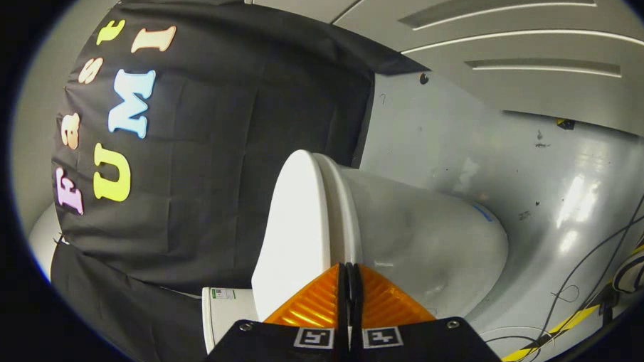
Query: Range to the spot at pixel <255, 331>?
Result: Approx. 71 mm.
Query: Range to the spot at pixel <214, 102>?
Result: Approx. 961 mm.
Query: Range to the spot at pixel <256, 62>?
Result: Approx. 963 mm.
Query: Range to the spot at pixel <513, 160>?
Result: Approx. 401 mm.
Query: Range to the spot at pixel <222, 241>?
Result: Approx. 1094 mm.
